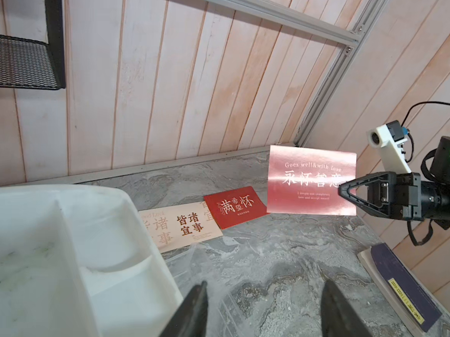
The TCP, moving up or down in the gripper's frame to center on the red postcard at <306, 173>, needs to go 12.1 centimetres down.
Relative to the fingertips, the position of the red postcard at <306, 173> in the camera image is higher.
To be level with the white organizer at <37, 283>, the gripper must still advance 6.5 centimetres.
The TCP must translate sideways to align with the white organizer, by 16.7 centimetres left.
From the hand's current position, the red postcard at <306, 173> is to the right.
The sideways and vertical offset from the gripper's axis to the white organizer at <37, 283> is 16.7 centimetres left and 8.3 centimetres down.
